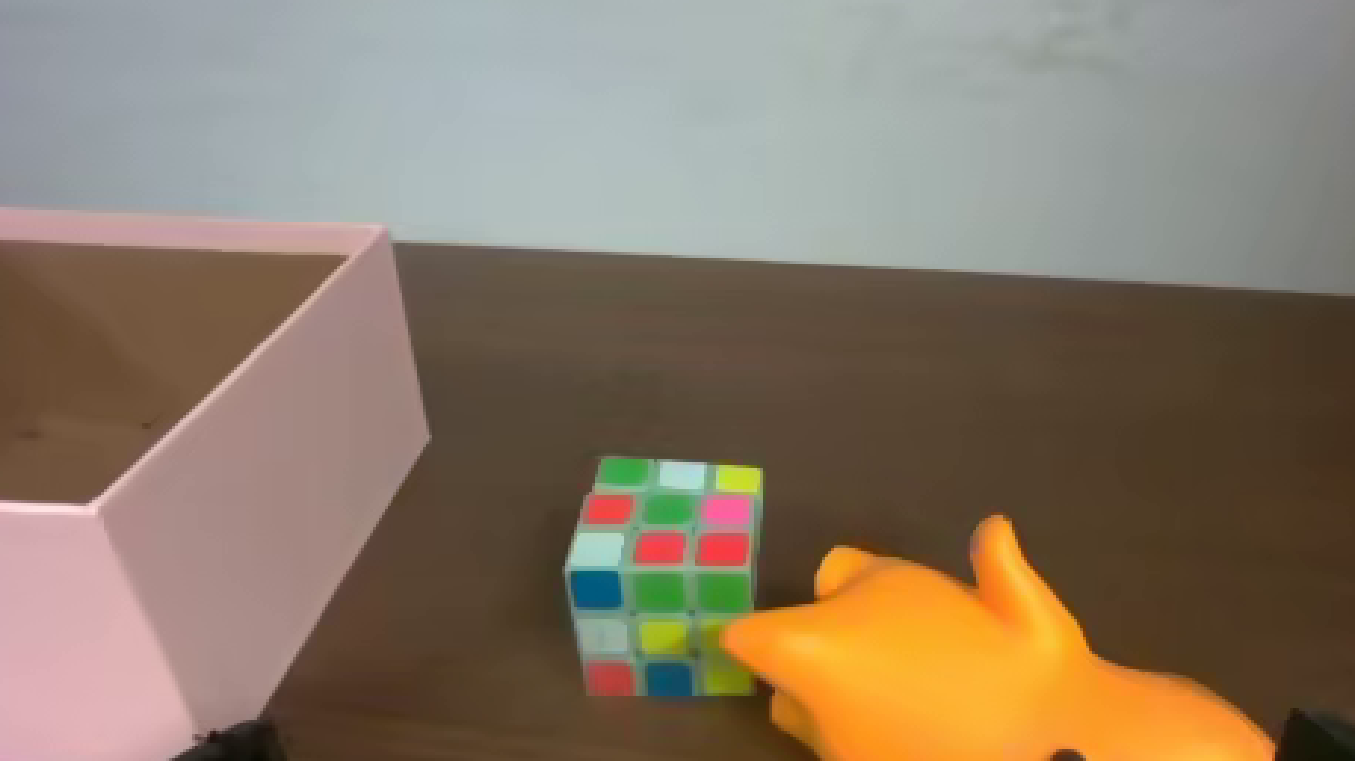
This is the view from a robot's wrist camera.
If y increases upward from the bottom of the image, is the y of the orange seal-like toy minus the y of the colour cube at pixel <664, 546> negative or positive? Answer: negative
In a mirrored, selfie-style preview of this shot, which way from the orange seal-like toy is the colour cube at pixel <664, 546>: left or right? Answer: right
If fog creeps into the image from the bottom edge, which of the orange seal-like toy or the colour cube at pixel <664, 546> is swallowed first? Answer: the orange seal-like toy
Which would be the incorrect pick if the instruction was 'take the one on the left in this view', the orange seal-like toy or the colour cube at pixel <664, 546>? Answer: the orange seal-like toy
